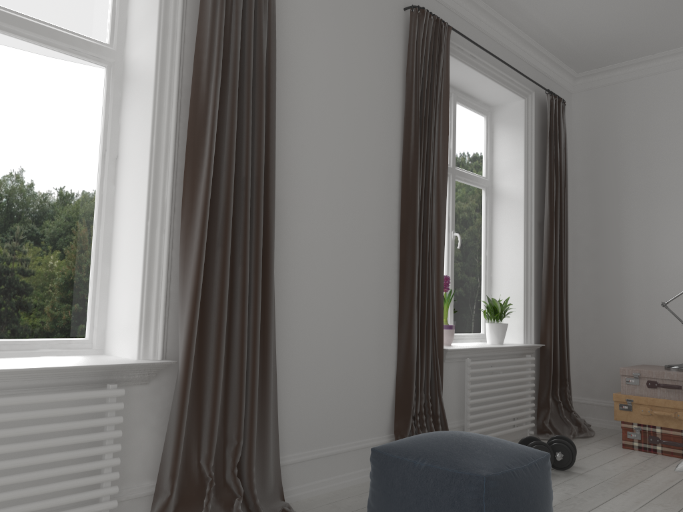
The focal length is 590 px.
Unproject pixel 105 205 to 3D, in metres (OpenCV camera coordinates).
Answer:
(-1.00, -0.22, 2.50)

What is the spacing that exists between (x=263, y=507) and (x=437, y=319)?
1.55 metres

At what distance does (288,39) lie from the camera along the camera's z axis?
286 cm

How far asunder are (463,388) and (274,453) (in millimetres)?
1658

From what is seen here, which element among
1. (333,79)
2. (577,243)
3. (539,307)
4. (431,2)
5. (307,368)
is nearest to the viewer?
(307,368)

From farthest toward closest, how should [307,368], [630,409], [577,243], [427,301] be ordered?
1. [577,243]
2. [630,409]
3. [427,301]
4. [307,368]

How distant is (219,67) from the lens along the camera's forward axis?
2392 millimetres

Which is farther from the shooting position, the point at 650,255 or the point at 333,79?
the point at 650,255

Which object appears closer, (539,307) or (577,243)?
(539,307)

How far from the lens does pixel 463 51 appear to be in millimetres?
4015

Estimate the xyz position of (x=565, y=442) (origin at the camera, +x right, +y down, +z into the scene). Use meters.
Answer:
(1.31, 1.09, 3.46)

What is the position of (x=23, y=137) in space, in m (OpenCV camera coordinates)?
(-1.24, -0.46, 2.31)

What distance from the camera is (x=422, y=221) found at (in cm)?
349

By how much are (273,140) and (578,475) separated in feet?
8.31

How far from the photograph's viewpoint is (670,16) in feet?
13.7

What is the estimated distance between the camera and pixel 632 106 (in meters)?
4.94

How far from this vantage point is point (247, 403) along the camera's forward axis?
2.39m

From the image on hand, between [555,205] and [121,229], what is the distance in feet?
11.4

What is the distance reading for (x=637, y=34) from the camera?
4.44 meters

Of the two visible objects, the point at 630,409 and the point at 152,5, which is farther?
the point at 630,409

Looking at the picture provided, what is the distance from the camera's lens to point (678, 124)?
4681 mm

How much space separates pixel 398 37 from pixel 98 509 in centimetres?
286

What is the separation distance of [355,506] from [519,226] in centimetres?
272
